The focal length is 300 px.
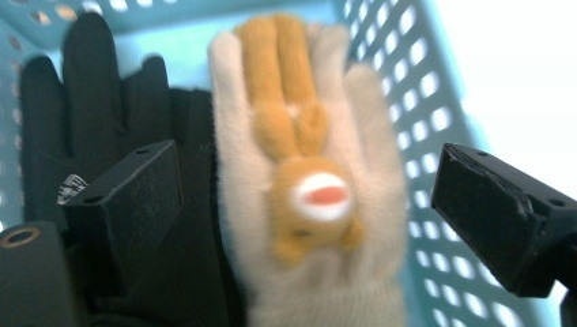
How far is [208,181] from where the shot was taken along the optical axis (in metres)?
0.15

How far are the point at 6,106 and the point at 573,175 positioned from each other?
1.113 feet

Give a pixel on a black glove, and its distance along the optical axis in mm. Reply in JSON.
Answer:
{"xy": [102, 123], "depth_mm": 155}

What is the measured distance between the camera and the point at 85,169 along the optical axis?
0.483 ft

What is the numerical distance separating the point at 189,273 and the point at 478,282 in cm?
12.8

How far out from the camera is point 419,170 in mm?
141

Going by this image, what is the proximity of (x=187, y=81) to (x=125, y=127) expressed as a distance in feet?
0.16

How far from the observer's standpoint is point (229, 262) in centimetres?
14.6

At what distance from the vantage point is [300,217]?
128mm

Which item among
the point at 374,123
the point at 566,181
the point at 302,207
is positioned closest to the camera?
the point at 302,207

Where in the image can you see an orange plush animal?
(309, 198)

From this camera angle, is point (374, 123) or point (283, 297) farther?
point (374, 123)

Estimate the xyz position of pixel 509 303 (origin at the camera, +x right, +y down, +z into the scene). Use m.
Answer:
(0.081, 0.051, 0.107)

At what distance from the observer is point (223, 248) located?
14.7 cm

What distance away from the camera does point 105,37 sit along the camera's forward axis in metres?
0.17

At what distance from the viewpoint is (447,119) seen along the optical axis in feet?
0.39

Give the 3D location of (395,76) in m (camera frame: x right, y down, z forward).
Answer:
(0.053, -0.043, 0.146)

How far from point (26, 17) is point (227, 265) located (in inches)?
7.07

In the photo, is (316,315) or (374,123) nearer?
(316,315)
